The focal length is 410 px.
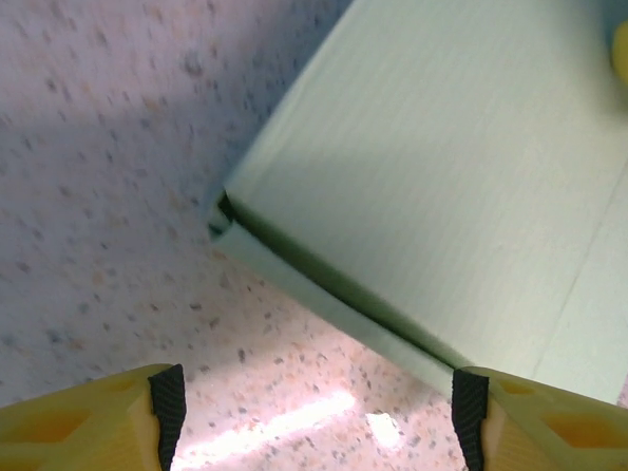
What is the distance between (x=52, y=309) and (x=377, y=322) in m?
0.091

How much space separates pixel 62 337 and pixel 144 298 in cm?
2.4

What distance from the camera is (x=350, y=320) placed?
0.346ft

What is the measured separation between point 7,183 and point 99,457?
0.086m

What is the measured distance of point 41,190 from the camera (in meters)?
0.113

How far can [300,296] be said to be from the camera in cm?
10.1

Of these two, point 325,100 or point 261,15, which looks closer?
point 325,100

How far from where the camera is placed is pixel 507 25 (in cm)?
12.1

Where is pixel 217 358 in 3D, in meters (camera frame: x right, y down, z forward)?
(-0.031, 0.039, 0.130)

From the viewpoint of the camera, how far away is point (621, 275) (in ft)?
0.445

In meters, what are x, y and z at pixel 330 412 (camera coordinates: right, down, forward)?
(0.006, 0.062, 0.143)

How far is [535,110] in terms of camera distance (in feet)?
0.407

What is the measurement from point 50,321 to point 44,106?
0.061 metres

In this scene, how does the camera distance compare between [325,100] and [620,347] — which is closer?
[325,100]

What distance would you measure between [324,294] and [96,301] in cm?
6.7

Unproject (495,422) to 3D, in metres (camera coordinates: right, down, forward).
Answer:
(0.032, 0.033, 0.073)

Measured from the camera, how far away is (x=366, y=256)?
0.103m

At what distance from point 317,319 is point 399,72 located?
82 mm

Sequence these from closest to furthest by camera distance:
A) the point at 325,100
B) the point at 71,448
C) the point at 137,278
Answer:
the point at 71,448
the point at 325,100
the point at 137,278

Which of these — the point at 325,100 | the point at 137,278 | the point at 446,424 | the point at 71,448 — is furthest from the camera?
the point at 446,424

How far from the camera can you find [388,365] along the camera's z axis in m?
0.152

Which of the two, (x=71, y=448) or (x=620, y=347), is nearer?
(x=71, y=448)

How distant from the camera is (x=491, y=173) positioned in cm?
11.8
